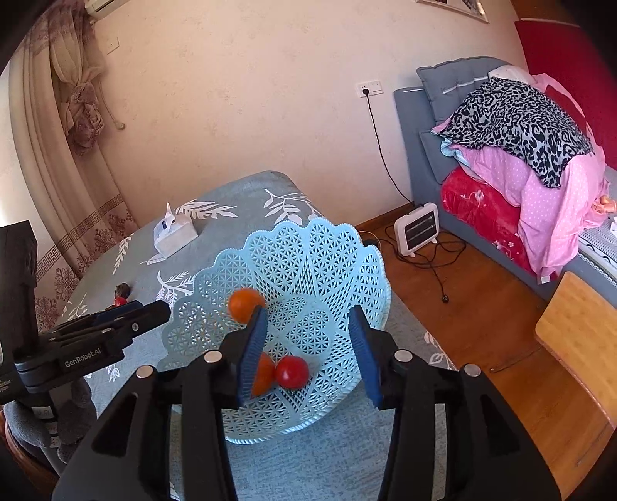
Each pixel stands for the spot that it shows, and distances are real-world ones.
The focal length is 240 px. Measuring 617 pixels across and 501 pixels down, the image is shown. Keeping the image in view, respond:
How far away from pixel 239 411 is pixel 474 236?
1383mm

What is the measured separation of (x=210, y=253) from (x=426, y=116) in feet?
4.779

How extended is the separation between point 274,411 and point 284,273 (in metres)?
0.150

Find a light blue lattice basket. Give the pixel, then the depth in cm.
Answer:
(309, 251), 24.8 cm

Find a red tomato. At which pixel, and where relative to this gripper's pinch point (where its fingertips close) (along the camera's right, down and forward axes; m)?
[292,372], offset (-0.011, 0.051, 0.029)

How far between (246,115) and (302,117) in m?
0.297

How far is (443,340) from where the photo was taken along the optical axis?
32.65 inches

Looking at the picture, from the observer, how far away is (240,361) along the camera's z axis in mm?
77

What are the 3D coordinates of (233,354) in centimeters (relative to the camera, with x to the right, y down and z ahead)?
(-2.7, 3.8, 8.1)

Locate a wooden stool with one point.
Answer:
(579, 339)

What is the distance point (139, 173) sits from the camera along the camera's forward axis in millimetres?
1002

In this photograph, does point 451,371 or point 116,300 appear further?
point 116,300

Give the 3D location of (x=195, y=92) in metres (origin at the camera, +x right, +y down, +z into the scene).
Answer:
(-0.562, -0.816, 0.907)

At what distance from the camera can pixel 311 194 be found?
1.358 m

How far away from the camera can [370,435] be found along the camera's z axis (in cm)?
11.5

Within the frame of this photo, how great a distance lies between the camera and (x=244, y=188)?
581mm

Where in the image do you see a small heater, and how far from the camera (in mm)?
[418, 227], 1222 mm

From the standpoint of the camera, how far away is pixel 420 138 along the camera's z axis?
1.199 metres

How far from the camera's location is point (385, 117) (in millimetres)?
1239

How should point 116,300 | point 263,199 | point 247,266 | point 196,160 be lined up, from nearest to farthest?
point 247,266 → point 116,300 → point 263,199 → point 196,160

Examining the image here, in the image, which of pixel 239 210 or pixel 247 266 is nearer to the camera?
pixel 247 266
